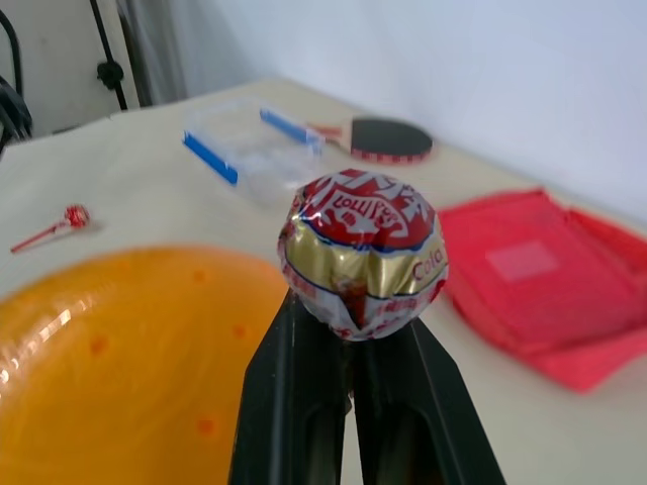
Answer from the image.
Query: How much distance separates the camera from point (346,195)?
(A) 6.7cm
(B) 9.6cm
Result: (A)
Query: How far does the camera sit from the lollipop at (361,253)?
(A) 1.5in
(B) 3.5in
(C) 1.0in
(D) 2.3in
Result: (D)
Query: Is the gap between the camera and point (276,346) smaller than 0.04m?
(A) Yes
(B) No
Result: (B)
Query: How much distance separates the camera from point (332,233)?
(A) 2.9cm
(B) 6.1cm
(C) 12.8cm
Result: (B)
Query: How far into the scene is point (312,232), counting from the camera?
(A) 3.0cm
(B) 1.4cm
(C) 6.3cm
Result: (C)
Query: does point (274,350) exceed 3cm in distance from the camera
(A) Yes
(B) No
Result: (A)
